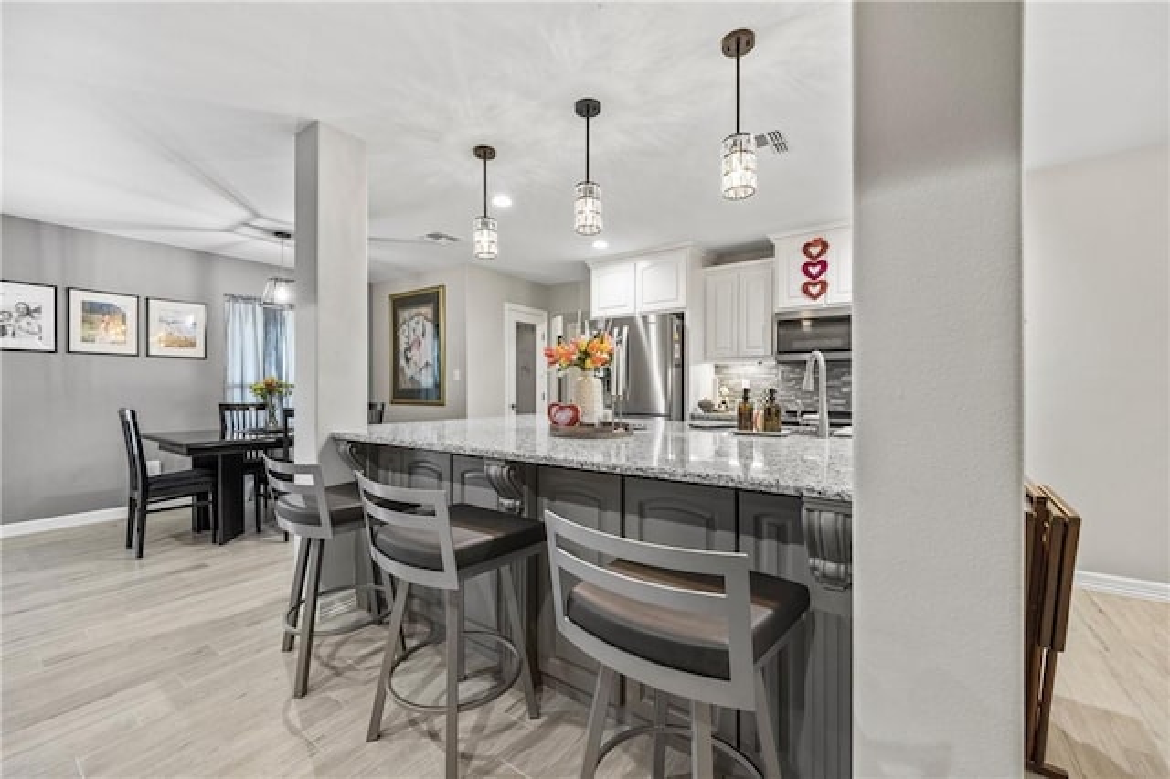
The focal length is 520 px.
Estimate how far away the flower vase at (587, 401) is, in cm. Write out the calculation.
Endpoints: (587, 370), (590, 424)
True size: about 23.4 cm
Size in the image = sqrt((590 - 587)^2 + (424 - 370)^2) = 54 px
Depth = focal length * true size / size in the image = 520 * 23.4 / 54 = 225.3 cm
